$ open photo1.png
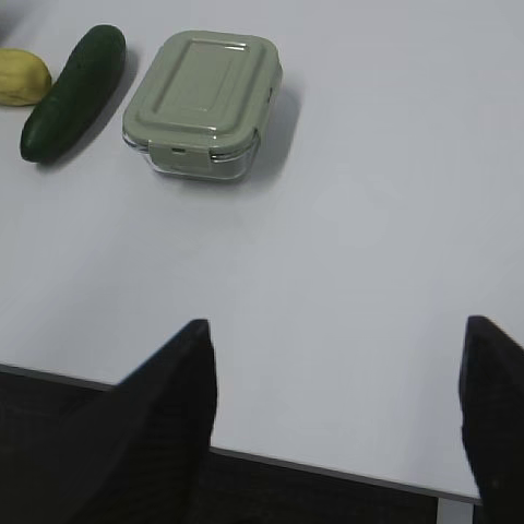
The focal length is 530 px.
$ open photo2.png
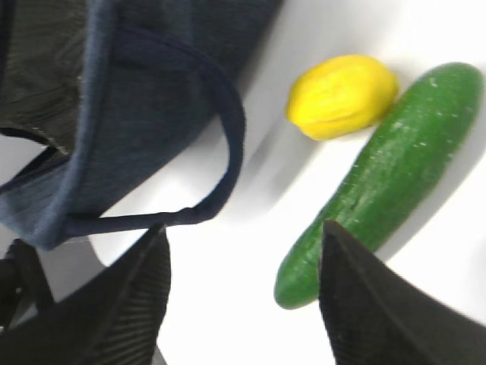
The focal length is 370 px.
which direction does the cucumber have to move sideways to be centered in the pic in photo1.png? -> right
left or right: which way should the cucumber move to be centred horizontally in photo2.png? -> left
